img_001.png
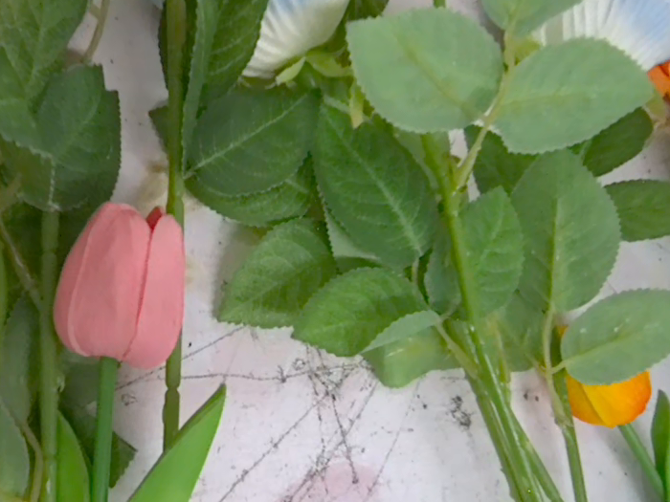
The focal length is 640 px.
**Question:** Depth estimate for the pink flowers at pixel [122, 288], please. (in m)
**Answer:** Looks like 0.167 m.

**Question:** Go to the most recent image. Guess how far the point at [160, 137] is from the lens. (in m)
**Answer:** Roughly 0.222 m from the viewpoint.

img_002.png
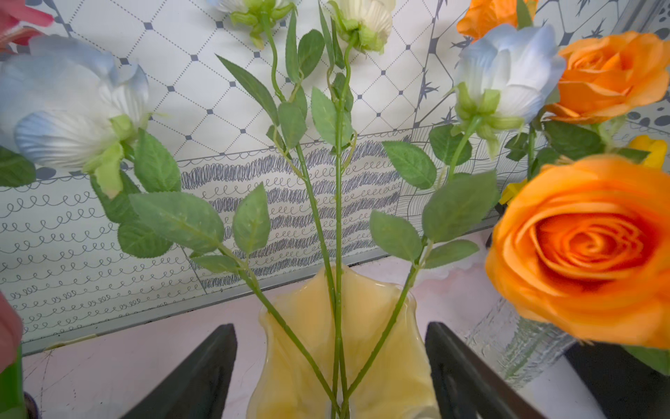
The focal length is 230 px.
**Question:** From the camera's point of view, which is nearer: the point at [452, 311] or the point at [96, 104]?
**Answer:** Should be the point at [96, 104].

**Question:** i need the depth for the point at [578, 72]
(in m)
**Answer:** Estimated at 0.178 m.

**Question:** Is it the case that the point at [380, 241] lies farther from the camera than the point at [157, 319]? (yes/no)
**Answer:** No

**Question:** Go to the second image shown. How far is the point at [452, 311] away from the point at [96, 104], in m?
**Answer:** Roughly 0.529 m.

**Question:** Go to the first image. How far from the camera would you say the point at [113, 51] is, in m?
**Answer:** Roughly 0.220 m from the viewpoint.

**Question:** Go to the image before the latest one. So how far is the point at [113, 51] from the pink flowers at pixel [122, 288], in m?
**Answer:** approx 0.093 m

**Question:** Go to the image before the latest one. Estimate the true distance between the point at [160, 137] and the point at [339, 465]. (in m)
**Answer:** Roughly 0.130 m in a straight line.

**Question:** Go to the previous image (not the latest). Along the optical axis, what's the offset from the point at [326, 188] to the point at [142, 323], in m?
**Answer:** Just about -0.059 m.

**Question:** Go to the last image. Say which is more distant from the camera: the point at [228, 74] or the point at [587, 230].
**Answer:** The point at [228, 74] sits farther back.

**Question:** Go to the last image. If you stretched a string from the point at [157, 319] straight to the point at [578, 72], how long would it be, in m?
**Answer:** That's roughly 0.641 m.

